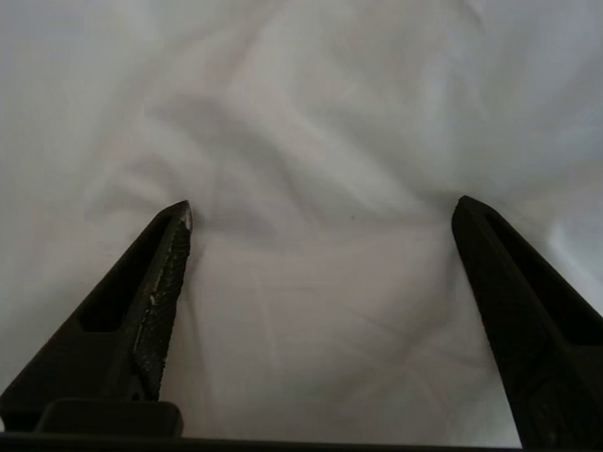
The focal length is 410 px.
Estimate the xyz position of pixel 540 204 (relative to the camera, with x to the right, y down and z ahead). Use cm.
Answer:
(7.4, -0.7, 13.0)

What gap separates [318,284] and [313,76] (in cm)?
6.7

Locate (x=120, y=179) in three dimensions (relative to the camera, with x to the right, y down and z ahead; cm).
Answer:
(-6.0, -1.5, 13.3)

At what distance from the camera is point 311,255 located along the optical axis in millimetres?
132

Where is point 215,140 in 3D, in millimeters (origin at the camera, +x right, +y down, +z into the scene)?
(-28, -28, 134)

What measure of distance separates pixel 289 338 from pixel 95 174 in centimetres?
8.3

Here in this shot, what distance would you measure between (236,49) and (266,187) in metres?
0.05

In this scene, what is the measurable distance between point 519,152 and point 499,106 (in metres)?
0.02

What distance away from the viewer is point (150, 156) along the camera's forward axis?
135 mm

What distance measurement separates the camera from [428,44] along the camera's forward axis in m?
0.13

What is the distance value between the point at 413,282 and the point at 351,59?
75 millimetres

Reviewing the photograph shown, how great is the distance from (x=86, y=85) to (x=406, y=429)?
5.94 inches

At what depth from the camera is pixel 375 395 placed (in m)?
0.12

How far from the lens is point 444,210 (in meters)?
0.13

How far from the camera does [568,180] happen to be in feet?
0.43

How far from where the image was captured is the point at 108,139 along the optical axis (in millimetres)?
137

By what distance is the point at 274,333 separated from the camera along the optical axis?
126 millimetres

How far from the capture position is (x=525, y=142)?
13.0cm
